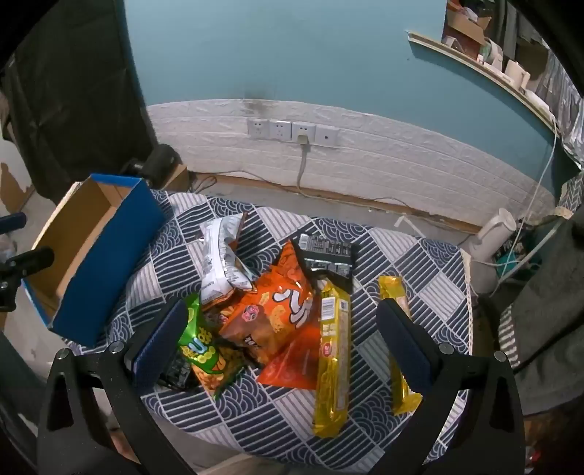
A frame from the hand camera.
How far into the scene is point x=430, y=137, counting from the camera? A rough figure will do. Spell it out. Sixty-one centimetres.
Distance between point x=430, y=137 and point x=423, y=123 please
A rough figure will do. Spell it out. Six centimetres.
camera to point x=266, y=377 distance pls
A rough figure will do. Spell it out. Twenty-five centimetres.
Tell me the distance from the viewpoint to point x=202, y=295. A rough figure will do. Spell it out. Twenty-seven centimetres.
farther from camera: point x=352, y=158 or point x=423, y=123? Point x=352, y=158.
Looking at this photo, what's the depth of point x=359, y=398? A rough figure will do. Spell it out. Twenty-four centimetres.
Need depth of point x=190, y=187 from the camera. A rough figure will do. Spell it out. One hundred two centimetres.
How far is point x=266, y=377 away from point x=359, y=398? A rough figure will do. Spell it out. Fourteen centimetres.
